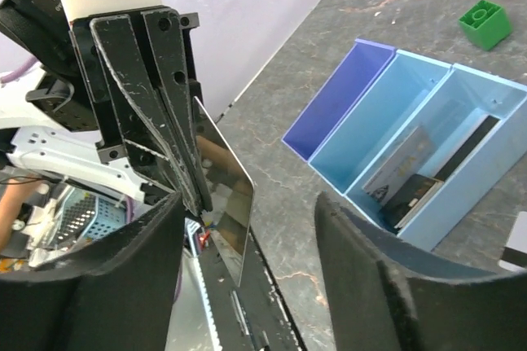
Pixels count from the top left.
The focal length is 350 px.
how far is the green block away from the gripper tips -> ~37.4 centimetres
